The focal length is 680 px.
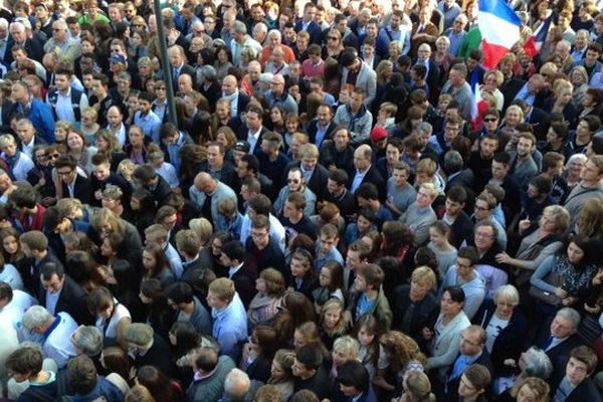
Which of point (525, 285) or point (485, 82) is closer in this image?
point (525, 285)

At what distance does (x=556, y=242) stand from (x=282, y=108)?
3.97 metres

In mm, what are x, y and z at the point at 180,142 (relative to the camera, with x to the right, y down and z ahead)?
(-1376, -668, 7711)

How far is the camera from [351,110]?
8.15m

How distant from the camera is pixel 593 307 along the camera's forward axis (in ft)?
16.2

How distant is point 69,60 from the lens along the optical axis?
958cm

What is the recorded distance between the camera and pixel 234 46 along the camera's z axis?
405 inches

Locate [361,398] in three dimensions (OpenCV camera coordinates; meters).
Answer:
(0.39, 1.28, 4.39)

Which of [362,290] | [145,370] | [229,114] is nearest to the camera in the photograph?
[145,370]

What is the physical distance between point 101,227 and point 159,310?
113 centimetres

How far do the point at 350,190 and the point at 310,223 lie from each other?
38.1 inches

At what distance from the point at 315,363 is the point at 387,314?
2.94 ft

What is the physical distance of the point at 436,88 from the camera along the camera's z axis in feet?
31.3

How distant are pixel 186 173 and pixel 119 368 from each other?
3.09 m

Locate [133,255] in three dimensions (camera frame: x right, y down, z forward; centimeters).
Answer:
(-145, 47, 583)

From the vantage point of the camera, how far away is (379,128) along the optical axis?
7.53 meters

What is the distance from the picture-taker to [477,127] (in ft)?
26.7

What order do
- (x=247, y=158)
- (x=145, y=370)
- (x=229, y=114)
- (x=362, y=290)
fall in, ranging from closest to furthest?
(x=145, y=370), (x=362, y=290), (x=247, y=158), (x=229, y=114)

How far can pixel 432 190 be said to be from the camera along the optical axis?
605 cm

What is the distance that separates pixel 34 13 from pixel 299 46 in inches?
190

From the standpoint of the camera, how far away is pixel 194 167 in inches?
287

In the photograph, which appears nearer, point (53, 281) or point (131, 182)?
point (53, 281)
